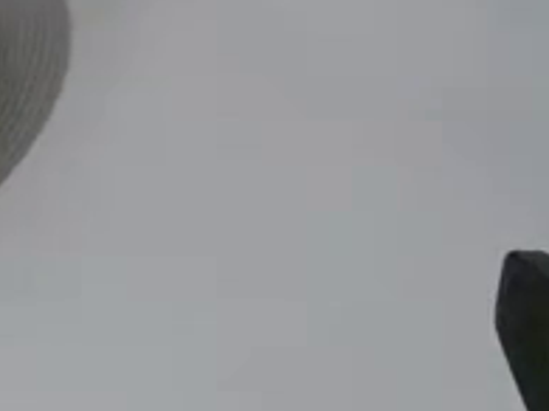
How far away from the viewer does the point at (63, 68) sit?
Options: 188.8 cm | 49.6 cm | 25.4 cm | 96.7 cm
Answer: 49.6 cm
is the camera less than 20 cm away from the point at (266, 215)
Options: Yes | No
Answer: No
The point at (271, 12) or the point at (350, 333): which one is farther away from the camera?
Options: the point at (350, 333) | the point at (271, 12)
Answer: the point at (271, 12)
